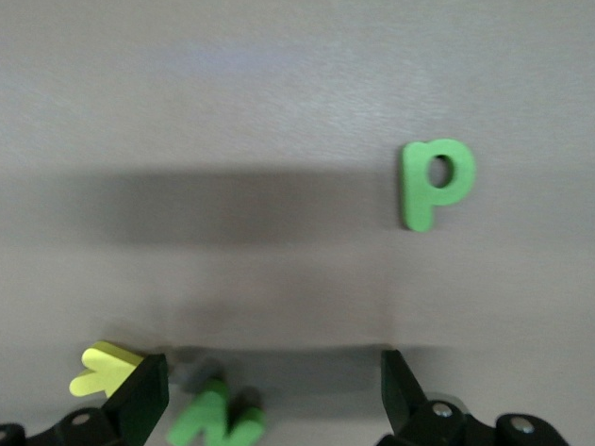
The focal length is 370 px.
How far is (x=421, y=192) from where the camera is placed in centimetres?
13.0

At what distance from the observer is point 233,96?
0.131 metres

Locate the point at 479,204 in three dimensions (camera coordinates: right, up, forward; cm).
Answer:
(6.7, 0.7, 13.3)

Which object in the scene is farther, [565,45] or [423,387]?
[423,387]

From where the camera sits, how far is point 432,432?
95 millimetres

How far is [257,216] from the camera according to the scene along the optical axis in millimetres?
138

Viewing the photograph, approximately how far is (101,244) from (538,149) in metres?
0.167

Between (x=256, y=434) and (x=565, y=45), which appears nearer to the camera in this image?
(x=565, y=45)

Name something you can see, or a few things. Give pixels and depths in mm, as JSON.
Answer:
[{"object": "green letter", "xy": [218, 419], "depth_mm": 144}]

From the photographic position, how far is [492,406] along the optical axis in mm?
147

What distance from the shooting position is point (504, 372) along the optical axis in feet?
0.474

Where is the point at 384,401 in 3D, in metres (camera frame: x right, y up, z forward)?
(0.034, -0.070, 0.143)

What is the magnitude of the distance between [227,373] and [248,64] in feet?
0.397

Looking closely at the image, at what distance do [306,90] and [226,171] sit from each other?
0.041 metres

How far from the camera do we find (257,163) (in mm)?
135

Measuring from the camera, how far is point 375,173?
134mm

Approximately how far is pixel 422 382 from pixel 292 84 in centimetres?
12.6
